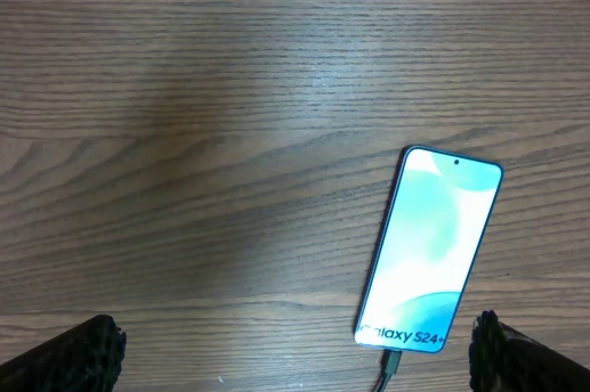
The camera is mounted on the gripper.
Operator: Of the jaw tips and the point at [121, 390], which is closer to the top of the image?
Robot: The jaw tips
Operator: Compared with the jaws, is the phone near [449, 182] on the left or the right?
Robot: Right
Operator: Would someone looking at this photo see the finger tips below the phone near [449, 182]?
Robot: Yes
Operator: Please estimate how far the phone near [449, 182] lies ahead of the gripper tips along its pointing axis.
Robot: 171 millimeters
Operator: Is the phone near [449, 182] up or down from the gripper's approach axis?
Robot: Down
